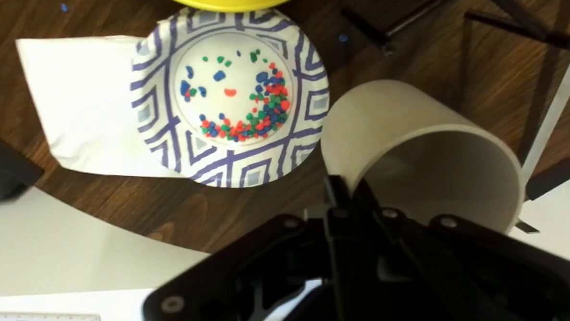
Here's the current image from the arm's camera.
Q1. What's the distance between pixel [223, 132] and the mug at pixel [449, 174]? Tell me briefly.
A1. The distance is about 19.1 cm.

Q2. Camera-to-patterned paper bowl at pixel [306, 145] range? Tell me briefly.
A2. The depth is 29.6 cm.

Q3. Quick one: depth of the mug at pixel [449, 174]? Tell me briefly.
A3. It's 20.6 cm away.

Q4. The patterned paper bowl at pixel [306, 145] to the white napkin at pixel [84, 102], how far? Tell me briefly.
A4. approx 19.1 cm

Q5. Compare the white napkin at pixel [84, 102] with pixel [328, 193]: which one is closer to the camera? Tell me briefly.
A5. Pixel [328, 193], it seems.

Q6. Pixel [396, 116] — depth? Tell me briefly.
A6. I'd estimate 16.2 cm.

Q7. From the camera, how far is pixel [258, 238]? Tell me briefly.
A7. Roughly 11.0 cm from the viewpoint.

